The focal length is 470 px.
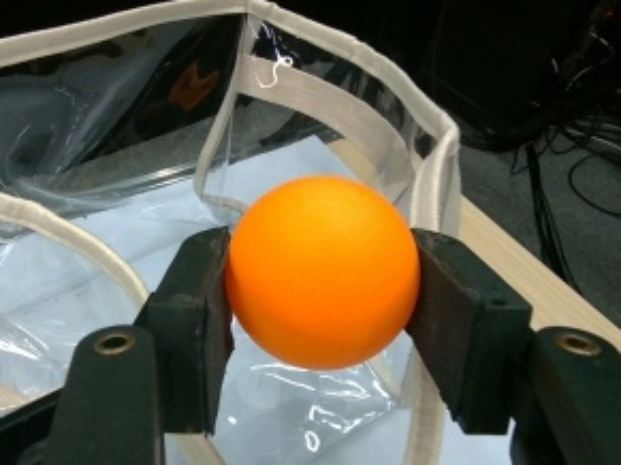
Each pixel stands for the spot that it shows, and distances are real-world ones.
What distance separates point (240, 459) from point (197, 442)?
0.199 meters

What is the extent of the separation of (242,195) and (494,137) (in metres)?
1.332

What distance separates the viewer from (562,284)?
42.7 centimetres

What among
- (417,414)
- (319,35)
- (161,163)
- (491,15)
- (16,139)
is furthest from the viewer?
(491,15)

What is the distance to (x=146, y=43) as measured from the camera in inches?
9.88

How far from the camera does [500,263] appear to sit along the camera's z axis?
1.426 ft

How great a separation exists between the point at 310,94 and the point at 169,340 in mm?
252

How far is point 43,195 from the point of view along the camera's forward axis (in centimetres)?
27.6

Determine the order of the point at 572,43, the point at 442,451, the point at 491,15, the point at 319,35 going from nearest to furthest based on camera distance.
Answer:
1. the point at 319,35
2. the point at 442,451
3. the point at 491,15
4. the point at 572,43

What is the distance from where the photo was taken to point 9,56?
0.197 meters

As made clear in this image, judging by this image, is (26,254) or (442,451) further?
(26,254)

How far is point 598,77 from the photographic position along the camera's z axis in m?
1.673

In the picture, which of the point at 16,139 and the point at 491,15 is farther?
the point at 491,15

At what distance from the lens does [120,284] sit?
0.149 meters

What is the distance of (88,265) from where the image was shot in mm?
358

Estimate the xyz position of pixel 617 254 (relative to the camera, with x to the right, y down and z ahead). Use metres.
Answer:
(0.840, 0.062, 1.318)

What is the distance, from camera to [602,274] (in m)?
1.269

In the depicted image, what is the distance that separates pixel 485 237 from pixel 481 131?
4.081ft

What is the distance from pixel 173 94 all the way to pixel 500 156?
1463mm

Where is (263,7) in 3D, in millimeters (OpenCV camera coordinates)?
(-29, -135, 278)

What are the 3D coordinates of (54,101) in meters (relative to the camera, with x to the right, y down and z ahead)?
(-0.134, -0.069, 0.235)

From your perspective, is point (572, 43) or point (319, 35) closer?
point (319, 35)

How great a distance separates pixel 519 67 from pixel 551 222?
0.466 meters
